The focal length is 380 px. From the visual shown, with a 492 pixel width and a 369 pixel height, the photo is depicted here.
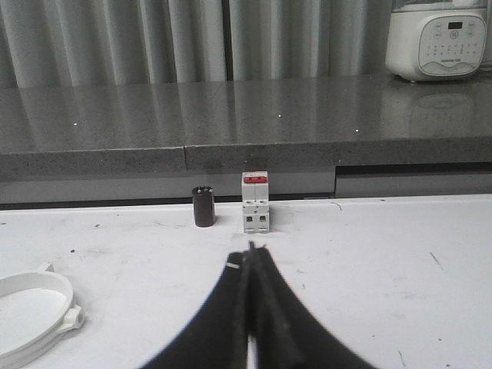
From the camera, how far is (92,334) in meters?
0.360

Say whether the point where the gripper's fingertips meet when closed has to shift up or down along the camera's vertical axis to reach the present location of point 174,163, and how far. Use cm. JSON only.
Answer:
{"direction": "up", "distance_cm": 5.0}

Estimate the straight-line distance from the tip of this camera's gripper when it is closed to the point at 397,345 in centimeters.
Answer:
27.5

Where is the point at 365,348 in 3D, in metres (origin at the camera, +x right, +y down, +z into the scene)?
(0.105, 0.149, 0.328)

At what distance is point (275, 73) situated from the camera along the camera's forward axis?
1.144 meters

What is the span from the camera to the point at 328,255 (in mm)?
456

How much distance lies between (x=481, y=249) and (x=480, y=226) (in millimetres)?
58

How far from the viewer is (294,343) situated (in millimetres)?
67

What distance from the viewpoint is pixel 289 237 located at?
49.5cm

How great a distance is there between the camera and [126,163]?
57.0 cm

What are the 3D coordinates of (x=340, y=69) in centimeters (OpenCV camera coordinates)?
(29.8, -32.7, 117.3)

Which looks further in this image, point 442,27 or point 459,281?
point 442,27

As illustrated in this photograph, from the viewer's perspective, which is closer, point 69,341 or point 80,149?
point 69,341

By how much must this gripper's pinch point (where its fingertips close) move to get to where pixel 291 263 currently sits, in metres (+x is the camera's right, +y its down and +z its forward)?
(0.053, 0.072, 0.327)

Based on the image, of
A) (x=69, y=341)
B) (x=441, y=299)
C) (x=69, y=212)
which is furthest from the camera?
(x=69, y=212)

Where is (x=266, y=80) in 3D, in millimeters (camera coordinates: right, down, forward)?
(68, -283, 1128)

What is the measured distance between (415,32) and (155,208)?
0.718 m

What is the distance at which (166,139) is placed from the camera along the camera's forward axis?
0.603 meters

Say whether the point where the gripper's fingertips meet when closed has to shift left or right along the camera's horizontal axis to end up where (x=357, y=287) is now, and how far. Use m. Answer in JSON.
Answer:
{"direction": "right", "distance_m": 0.116}

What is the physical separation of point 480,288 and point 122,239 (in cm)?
42.4

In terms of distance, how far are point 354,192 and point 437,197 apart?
0.120 meters

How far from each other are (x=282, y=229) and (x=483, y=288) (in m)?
0.233

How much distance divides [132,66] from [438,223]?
97.1cm

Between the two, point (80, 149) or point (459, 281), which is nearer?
point (459, 281)

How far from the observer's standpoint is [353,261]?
442mm

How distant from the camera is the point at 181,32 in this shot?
1105 millimetres

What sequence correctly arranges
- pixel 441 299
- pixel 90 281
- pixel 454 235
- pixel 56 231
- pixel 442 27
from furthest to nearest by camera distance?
1. pixel 442 27
2. pixel 56 231
3. pixel 454 235
4. pixel 90 281
5. pixel 441 299
